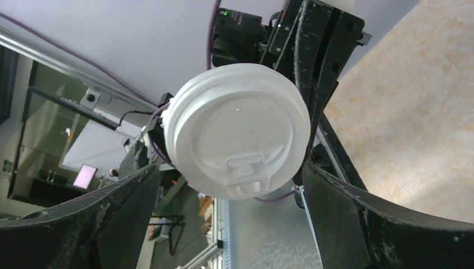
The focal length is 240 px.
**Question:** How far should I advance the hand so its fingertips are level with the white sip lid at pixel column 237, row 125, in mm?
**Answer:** 10mm

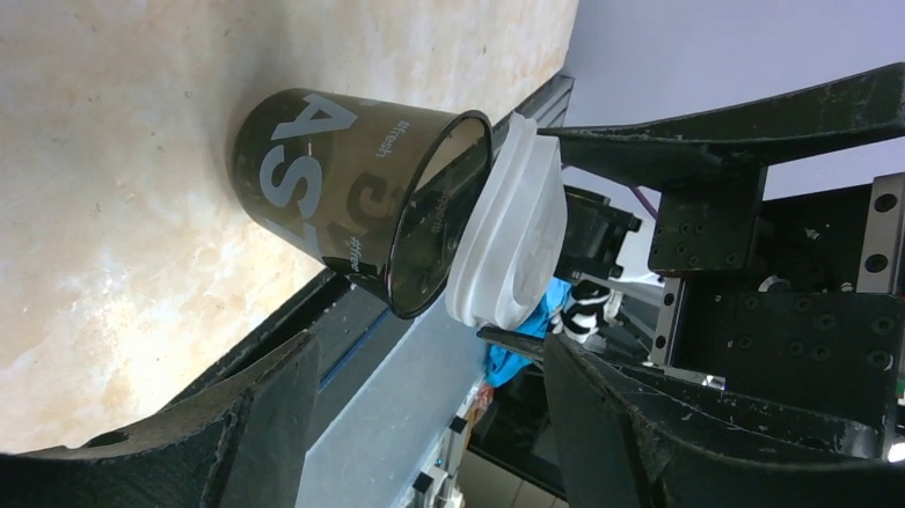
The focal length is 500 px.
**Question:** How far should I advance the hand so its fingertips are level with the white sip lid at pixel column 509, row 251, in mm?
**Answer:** 29mm

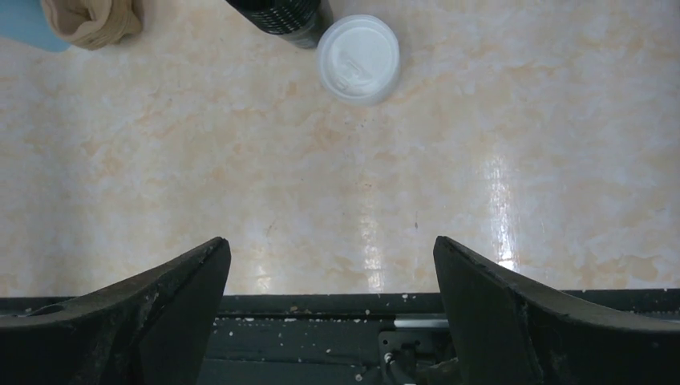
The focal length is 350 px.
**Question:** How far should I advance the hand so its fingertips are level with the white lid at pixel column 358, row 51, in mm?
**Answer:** 295mm

